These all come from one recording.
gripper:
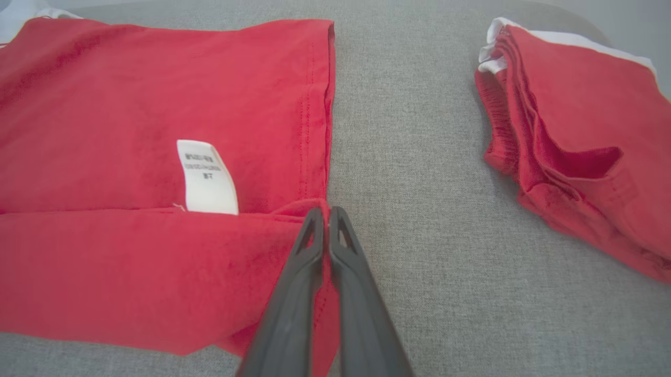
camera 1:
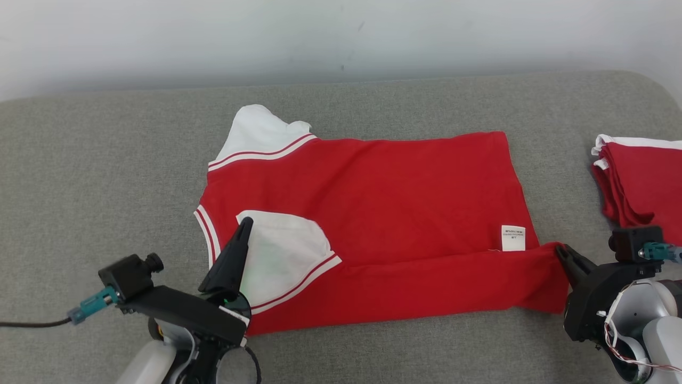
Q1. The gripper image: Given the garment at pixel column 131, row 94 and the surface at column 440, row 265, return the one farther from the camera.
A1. garment at pixel column 131, row 94

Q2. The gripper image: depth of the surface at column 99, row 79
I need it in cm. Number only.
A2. 19.3

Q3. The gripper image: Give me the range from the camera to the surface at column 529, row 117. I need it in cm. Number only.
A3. 13.7

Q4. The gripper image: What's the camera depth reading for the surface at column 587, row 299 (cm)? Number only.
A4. 13.4

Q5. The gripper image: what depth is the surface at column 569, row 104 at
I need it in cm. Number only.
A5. 13.9

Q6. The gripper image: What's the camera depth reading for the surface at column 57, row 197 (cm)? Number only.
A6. 15.4

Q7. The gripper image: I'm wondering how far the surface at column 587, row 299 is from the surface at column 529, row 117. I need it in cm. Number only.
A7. 10.6

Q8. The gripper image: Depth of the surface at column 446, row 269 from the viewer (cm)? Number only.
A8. 14.0

